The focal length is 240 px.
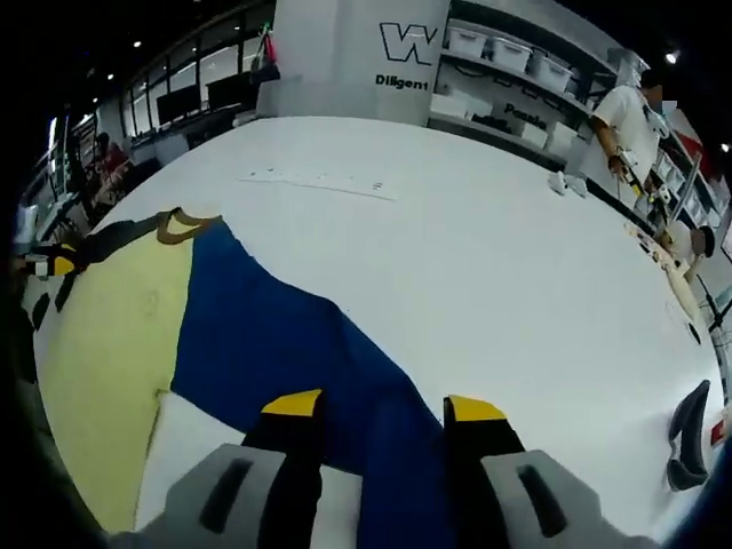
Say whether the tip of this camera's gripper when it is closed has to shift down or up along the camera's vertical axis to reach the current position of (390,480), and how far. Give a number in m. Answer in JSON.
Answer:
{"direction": "down", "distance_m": 0.063}

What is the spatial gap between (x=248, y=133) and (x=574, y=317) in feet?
3.133

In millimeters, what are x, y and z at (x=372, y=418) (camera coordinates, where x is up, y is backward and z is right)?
(-84, -139, -5)

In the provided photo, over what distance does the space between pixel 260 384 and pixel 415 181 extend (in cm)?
37.0

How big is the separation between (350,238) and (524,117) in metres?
2.661

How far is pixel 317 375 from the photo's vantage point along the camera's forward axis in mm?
153

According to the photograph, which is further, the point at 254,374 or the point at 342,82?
the point at 342,82

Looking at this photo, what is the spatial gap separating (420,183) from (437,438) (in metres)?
0.364

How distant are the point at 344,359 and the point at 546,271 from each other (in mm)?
274

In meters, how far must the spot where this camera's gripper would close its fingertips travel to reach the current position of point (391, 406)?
0.029

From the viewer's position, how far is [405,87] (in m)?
1.778

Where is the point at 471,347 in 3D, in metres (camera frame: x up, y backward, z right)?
(-0.050, -0.186, 0.076)

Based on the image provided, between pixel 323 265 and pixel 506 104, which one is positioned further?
pixel 506 104

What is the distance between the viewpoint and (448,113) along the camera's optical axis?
1457 millimetres

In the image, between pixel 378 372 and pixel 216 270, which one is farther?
pixel 216 270

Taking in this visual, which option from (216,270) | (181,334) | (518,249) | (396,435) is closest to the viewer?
(396,435)

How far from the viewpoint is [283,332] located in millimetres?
171

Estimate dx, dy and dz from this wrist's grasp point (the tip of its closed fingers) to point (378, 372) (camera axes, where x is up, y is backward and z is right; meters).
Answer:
(-0.003, -0.030, -0.013)

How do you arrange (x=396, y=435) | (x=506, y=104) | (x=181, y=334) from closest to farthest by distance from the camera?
(x=396, y=435) < (x=181, y=334) < (x=506, y=104)

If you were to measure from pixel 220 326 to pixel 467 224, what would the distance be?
31.0cm

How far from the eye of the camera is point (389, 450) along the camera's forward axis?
0.126 m

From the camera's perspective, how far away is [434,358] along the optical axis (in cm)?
17.8

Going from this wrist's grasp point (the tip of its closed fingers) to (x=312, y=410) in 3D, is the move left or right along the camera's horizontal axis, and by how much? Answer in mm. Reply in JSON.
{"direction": "left", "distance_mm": 40}

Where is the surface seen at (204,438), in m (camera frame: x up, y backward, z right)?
(-0.109, -0.112, -0.126)

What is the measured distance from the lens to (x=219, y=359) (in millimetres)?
147

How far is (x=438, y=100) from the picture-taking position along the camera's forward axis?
4.549ft

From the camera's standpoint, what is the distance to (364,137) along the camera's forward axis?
54.3 centimetres
